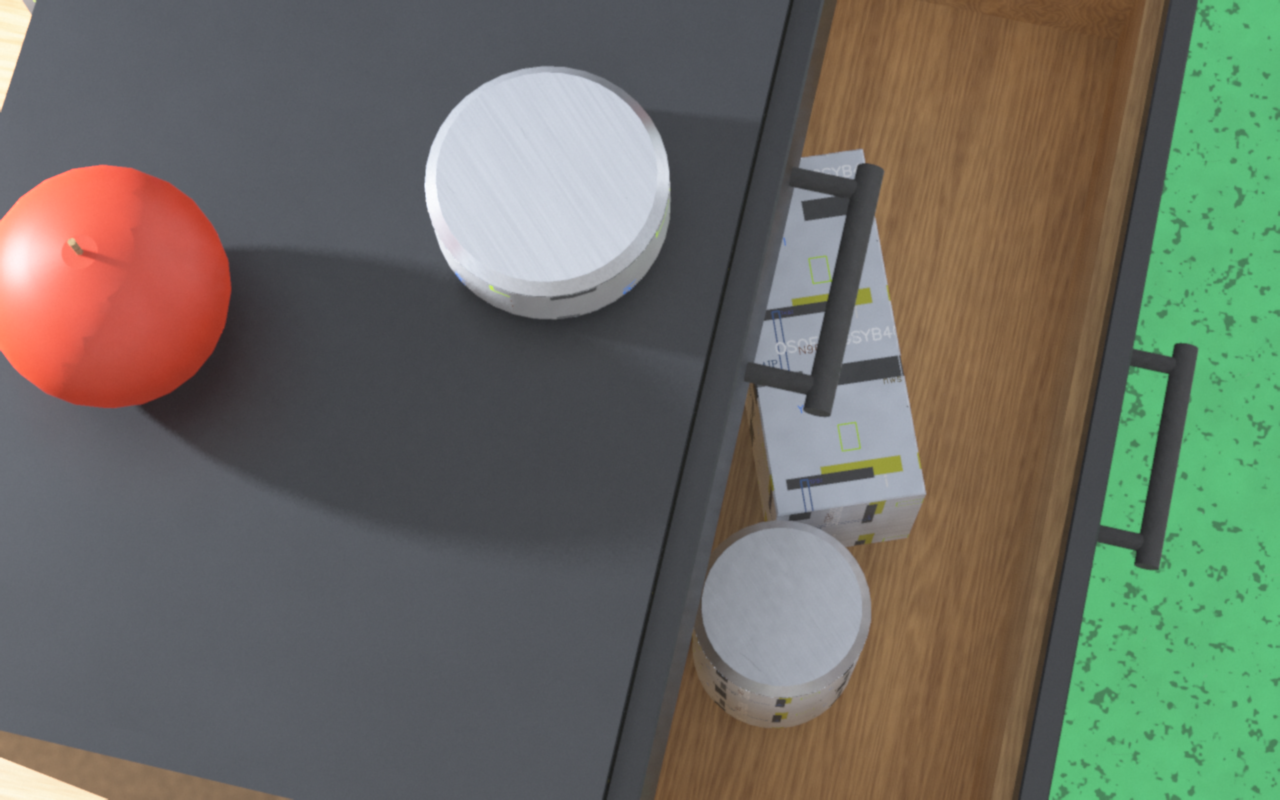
1. When you look at this photo, can you tell me which of the two, the spot at x=961, y=427 or the can located at x=549, y=192, is positioned farther away from the camera that took it?
The spot at x=961, y=427.
2. How far away from the viewer does the spot at x=1198, y=436 sit in inches?
77.1 in.
3. Determine whether the spot at x=1057, y=51 or the spot at x=181, y=530 is closer to the camera.
The spot at x=181, y=530.
4. The spot at x=627, y=303 nearer to the lens than the spot at x=723, y=742? (yes/no)
Yes.
5. Where along the depth axis is the spot at x=1169, y=99, counting from the camera in inches?
39.8 in.
